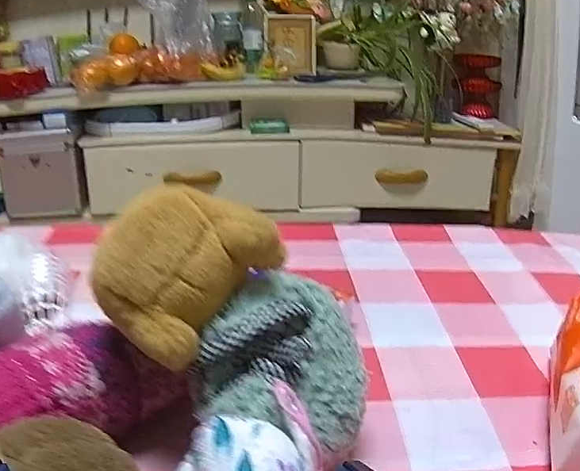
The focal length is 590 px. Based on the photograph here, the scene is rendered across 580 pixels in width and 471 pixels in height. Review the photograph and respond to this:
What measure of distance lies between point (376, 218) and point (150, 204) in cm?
129.3

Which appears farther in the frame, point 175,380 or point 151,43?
point 151,43

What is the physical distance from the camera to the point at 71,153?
129.6cm

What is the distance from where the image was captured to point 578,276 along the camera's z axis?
0.451 meters

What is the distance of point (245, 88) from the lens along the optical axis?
1.307 metres

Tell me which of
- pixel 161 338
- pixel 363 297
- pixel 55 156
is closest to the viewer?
pixel 161 338

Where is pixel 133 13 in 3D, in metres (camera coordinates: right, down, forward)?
(-0.388, -0.604, 1.465)

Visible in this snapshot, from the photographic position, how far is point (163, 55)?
49.85 inches

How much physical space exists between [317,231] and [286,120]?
90.6 centimetres

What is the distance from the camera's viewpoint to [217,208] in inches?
9.09

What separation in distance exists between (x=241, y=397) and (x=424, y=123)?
126.1 cm

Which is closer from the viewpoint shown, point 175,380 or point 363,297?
point 175,380

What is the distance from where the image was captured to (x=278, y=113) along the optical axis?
4.501ft

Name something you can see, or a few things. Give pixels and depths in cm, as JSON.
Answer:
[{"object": "tabletop", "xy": [486, 331], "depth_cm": 37.1}]

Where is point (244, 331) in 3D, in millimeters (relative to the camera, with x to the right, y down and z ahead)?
(-17, 37, 226)

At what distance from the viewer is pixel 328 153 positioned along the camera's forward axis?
53.75 inches

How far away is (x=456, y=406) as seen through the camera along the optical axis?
0.301 metres

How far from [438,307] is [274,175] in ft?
3.287
